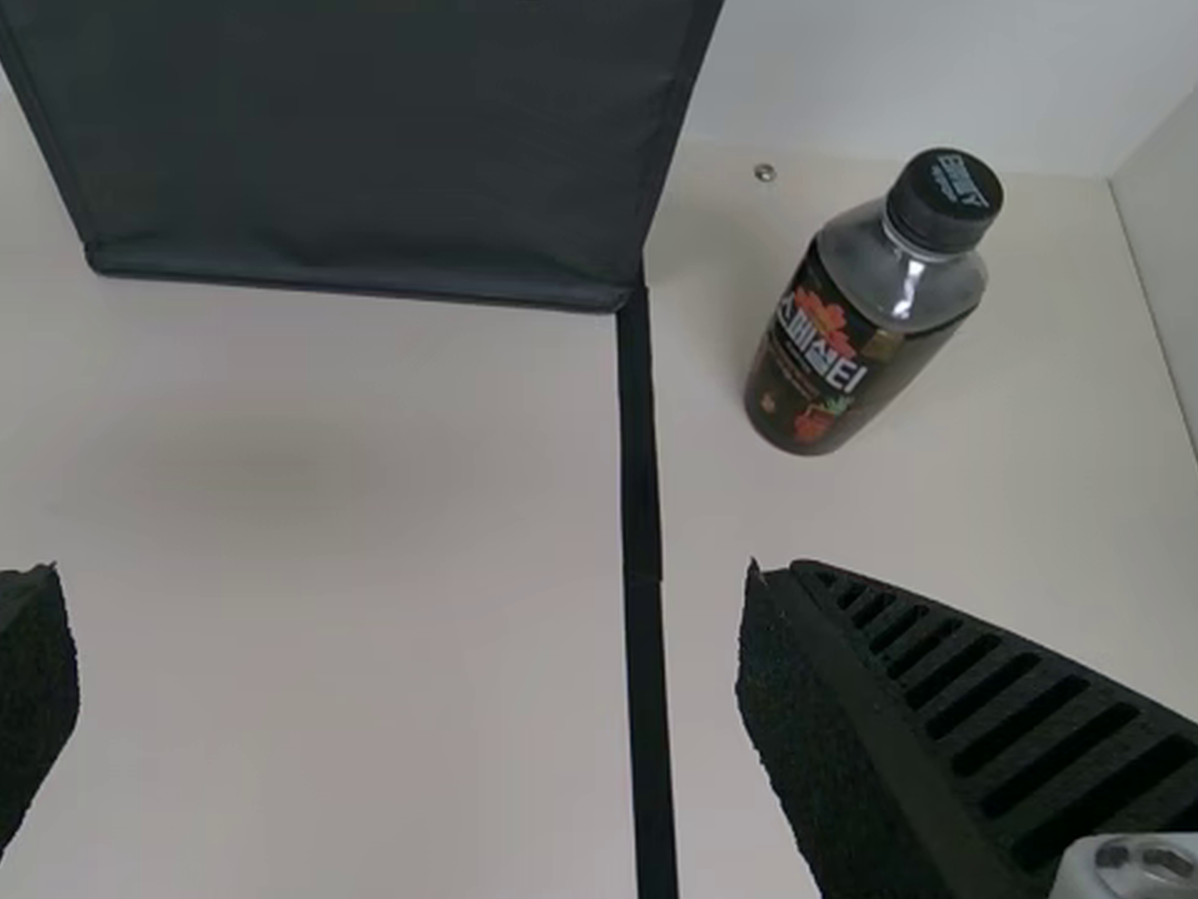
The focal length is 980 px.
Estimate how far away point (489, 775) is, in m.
0.427
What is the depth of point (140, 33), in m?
0.396
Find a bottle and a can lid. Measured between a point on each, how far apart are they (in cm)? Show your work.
Bottle: pixel (887, 280), depth: about 39.5 cm
Can lid: pixel (942, 205), depth: about 36.7 cm
Gap across the image: about 2.3 cm
Depth gap = 39.5 - 36.7 = 2.8 cm
Distance = sqrt(gap across the image^2 + depth gap^2) = sqrt(2.3^2 + 2.8^2) = 3.6 cm
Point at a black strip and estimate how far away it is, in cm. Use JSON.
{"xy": [638, 437], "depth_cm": 50.5}
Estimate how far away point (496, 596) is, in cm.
46.3
